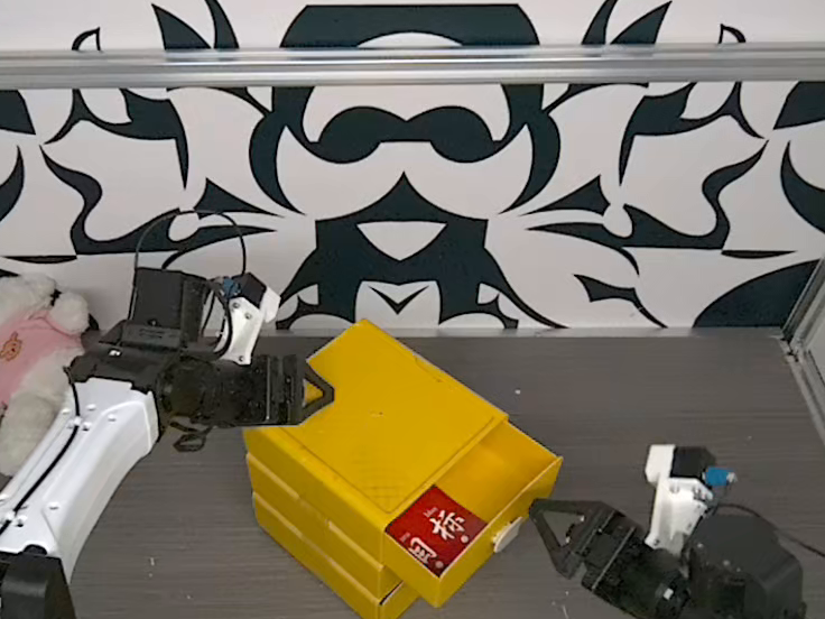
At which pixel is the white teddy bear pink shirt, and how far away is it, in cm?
(22, 332), 109.3 cm
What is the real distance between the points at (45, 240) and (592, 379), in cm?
78.3
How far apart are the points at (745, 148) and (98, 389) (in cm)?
84.9
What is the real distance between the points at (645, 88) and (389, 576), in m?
0.64
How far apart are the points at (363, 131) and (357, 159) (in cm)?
4.2
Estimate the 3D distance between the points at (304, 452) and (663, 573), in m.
0.34
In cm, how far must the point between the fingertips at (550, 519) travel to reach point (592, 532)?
9.6
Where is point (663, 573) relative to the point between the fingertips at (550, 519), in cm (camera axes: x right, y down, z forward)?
6.1, 2.8, -11.2
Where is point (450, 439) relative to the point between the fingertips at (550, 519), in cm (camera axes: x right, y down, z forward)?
-8.3, -7.1, 7.1
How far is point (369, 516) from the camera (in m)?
0.78
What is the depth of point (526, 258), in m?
1.17
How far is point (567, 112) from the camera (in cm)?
101.3
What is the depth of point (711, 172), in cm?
108.3
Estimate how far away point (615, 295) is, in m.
1.23
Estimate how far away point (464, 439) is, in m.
0.84
